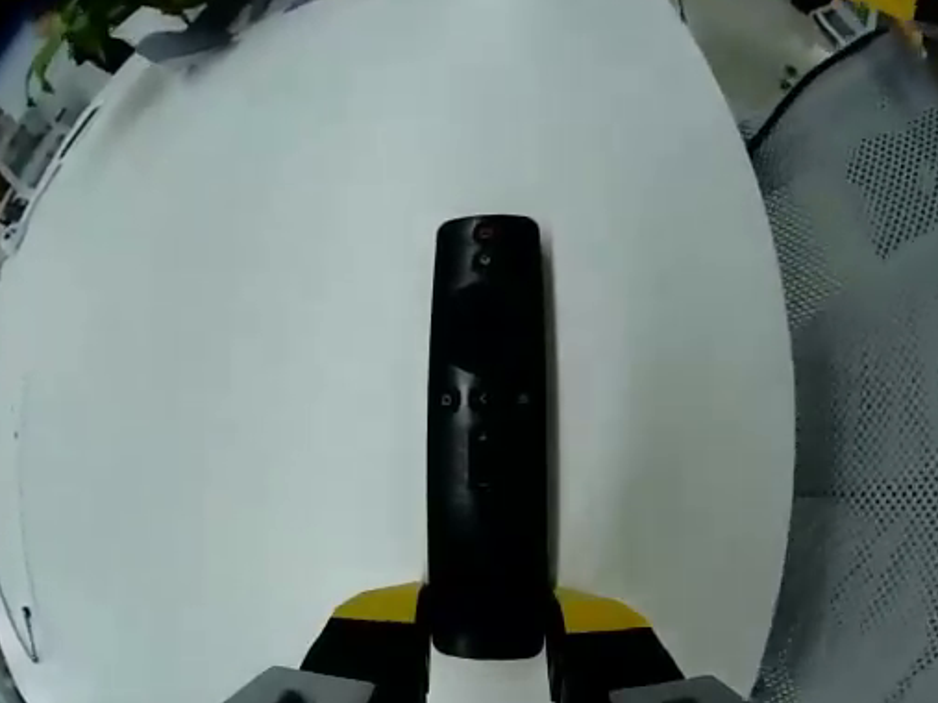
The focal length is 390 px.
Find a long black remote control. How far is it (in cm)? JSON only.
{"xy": [485, 424], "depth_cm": 11.2}
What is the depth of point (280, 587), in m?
0.13
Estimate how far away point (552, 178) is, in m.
0.15
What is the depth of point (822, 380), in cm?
13.4
